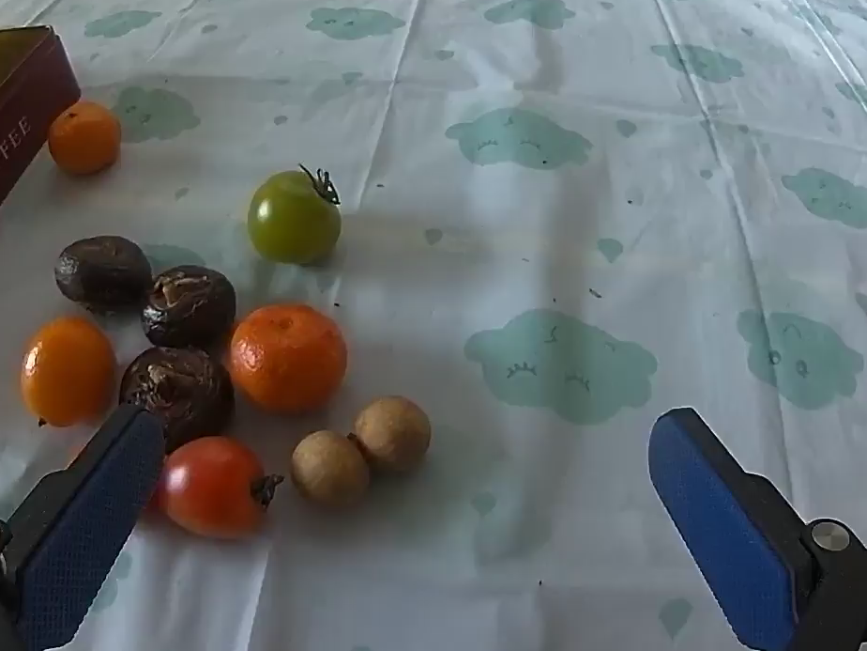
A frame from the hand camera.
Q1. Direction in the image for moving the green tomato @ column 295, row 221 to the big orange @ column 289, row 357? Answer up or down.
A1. down

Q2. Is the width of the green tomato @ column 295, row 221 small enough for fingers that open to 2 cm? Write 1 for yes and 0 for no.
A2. 0

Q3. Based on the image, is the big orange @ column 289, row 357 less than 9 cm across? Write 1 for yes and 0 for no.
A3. 1

